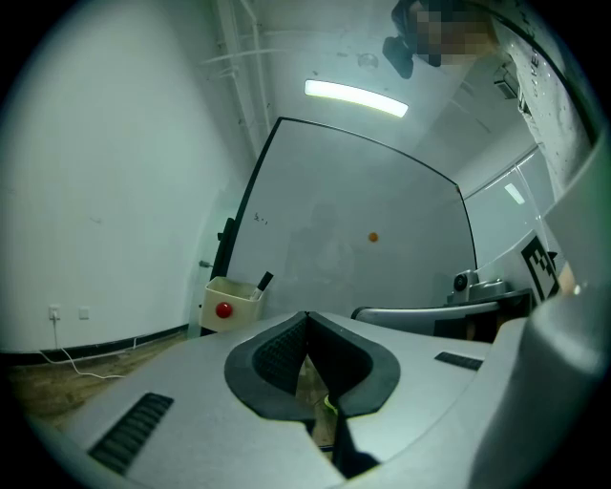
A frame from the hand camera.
How far does the camera sit from the black whiteboard marker at pixel (265, 281)? Report lengths in centimeters. Reply in plain English. Answer: The estimated depth of the black whiteboard marker at pixel (265, 281) from the camera is 28.5 cm.
please estimate depth for the point at (216, 213)
Report lengths in centimeters. Reply in plain English. Answer: In camera coordinates, the point at (216, 213) has a depth of 209.5 cm.
Which of the point at (357, 143) and the cream holder box at pixel (232, 299) is the camera farther from? Reply in plain English. Answer: Between the cream holder box at pixel (232, 299) and the point at (357, 143), the one that lies farther from the camera is the point at (357, 143).
Looking at this photo, what's the depth of the point at (314, 173)? Report lengths in centimeters. Reply in plain English. Answer: The depth of the point at (314, 173) is 50.0 cm.
